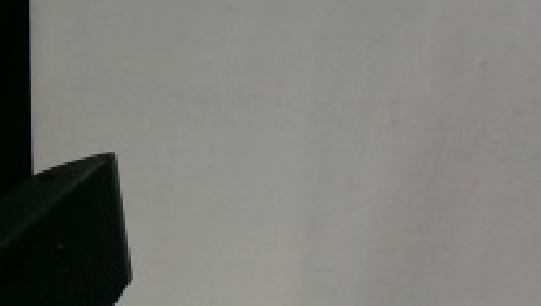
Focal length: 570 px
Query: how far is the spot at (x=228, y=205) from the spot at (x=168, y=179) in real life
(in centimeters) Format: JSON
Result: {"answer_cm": 2.6}
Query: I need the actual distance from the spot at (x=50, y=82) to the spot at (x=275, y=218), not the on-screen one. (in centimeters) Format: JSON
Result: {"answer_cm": 10.2}
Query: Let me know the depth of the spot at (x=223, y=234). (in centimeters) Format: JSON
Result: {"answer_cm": 23.8}
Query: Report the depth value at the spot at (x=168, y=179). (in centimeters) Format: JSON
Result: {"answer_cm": 23.6}
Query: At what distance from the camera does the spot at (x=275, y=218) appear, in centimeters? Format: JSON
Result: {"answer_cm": 23.4}
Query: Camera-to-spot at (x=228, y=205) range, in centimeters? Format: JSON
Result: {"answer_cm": 23.5}
